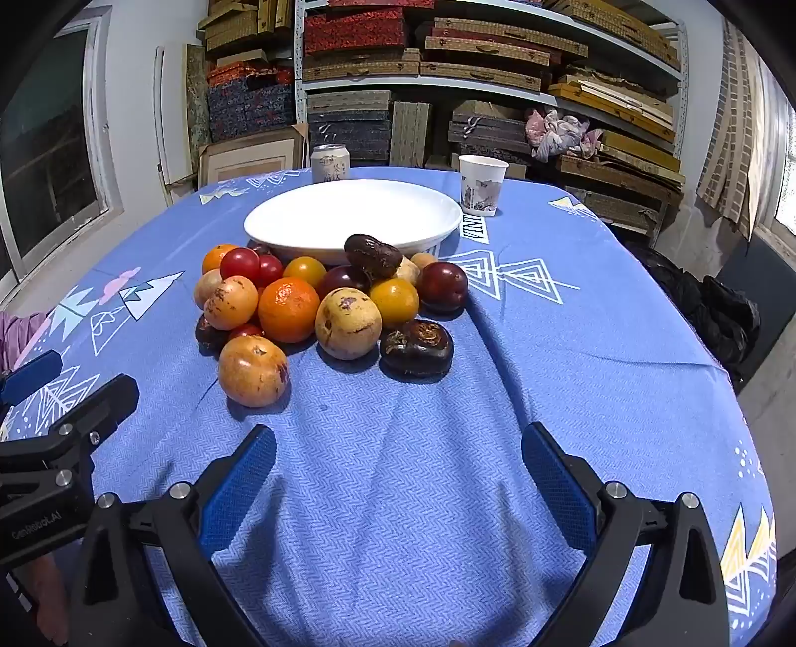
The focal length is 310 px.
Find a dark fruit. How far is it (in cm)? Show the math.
Pixel: (443, 281)
Edge pixels: (417, 281), (467, 291)
Apparent size = √((467 − 417)² + (291 − 281)²) = 51 px
Physical size ≈ 3.9 cm
Distance = focal length × physical size / apparent size = 310 × 3.9 / 51 = 23.7 cm
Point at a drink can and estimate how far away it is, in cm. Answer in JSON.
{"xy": [330, 160], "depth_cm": 41.8}
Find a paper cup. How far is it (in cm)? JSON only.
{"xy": [482, 173], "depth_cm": 36.5}
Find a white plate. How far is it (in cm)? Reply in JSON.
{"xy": [308, 221], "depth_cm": 36.7}
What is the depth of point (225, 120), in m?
1.149
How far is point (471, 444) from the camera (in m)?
0.157
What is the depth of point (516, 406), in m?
0.173
